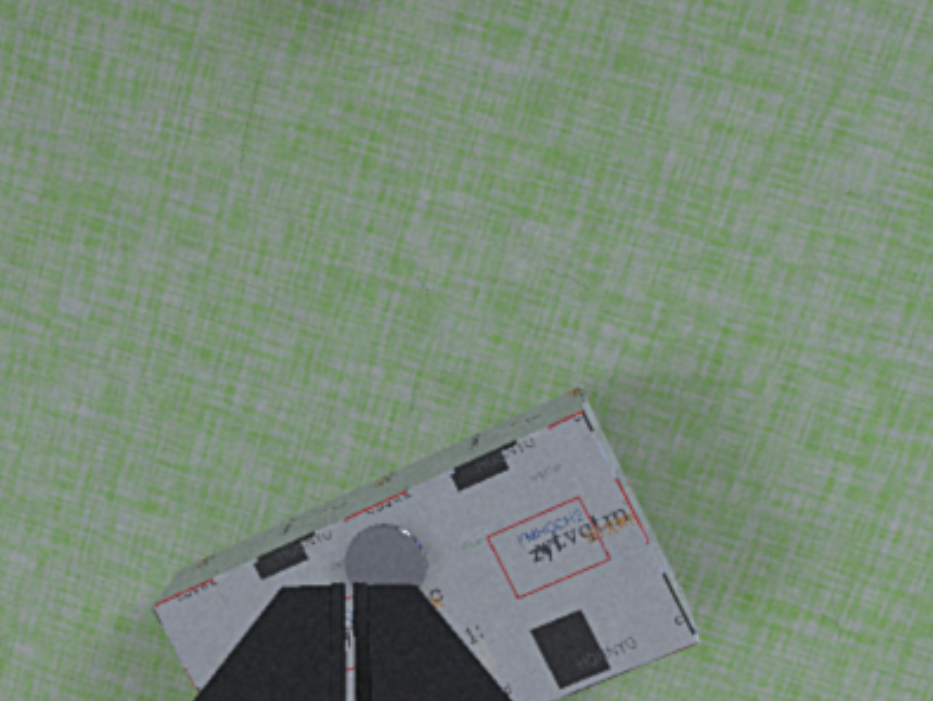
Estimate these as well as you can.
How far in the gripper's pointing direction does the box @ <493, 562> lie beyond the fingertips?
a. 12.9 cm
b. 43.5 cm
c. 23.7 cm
a.
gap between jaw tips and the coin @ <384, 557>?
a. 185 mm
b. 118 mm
a.
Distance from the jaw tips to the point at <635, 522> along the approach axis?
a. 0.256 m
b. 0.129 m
b.
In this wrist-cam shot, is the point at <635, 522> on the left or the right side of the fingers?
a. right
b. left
a.
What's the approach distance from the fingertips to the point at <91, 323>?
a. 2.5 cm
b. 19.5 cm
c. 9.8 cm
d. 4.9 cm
b.
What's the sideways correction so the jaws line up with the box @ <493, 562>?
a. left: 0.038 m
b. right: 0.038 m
b.
